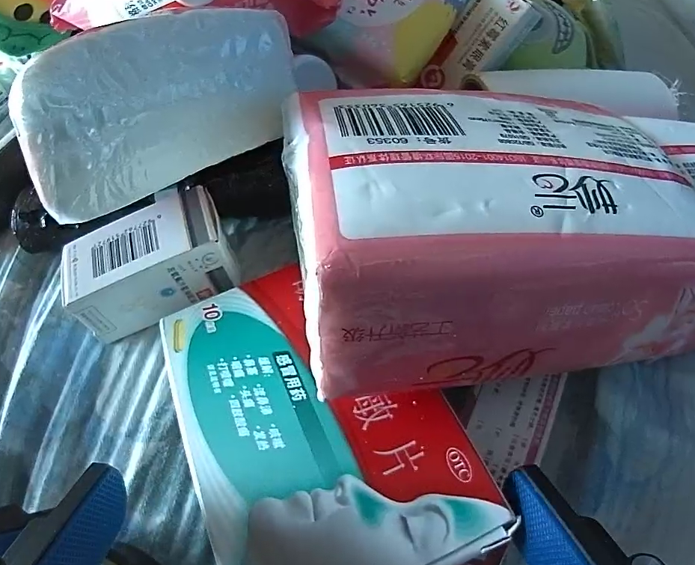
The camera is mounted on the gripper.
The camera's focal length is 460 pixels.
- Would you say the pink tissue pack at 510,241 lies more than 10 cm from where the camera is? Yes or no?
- no
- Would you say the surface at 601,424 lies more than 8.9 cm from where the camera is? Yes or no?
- yes
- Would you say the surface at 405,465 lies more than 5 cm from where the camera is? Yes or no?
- yes
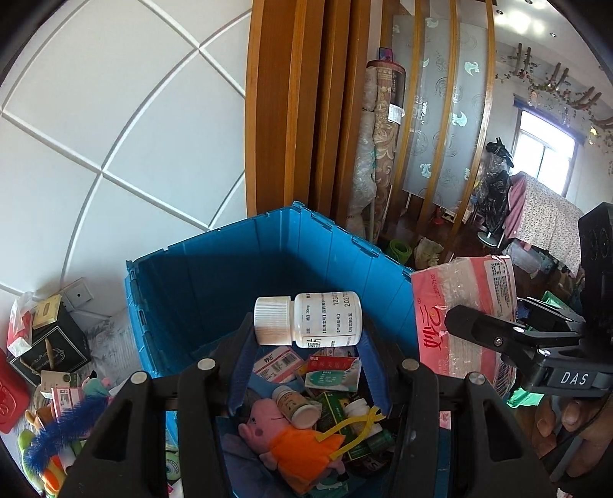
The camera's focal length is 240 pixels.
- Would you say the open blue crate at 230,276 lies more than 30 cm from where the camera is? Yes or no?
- yes
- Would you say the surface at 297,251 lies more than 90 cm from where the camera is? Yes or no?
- no
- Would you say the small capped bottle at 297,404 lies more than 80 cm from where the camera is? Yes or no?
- no
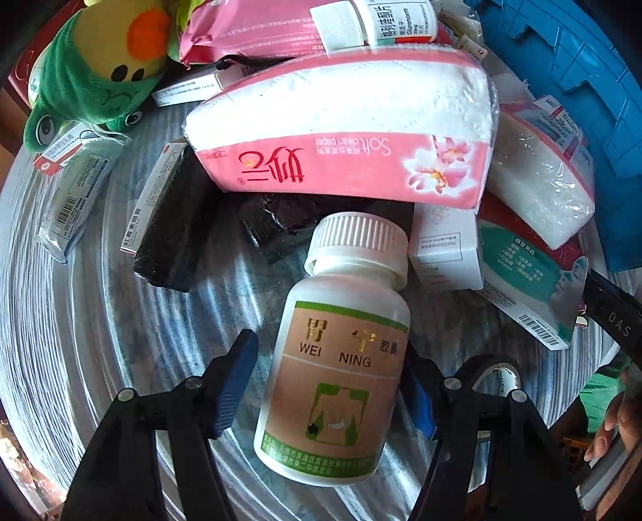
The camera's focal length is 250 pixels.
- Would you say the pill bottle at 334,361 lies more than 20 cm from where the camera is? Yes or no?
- no
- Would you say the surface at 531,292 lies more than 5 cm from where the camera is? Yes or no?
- yes
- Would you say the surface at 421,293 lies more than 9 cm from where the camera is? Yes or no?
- yes
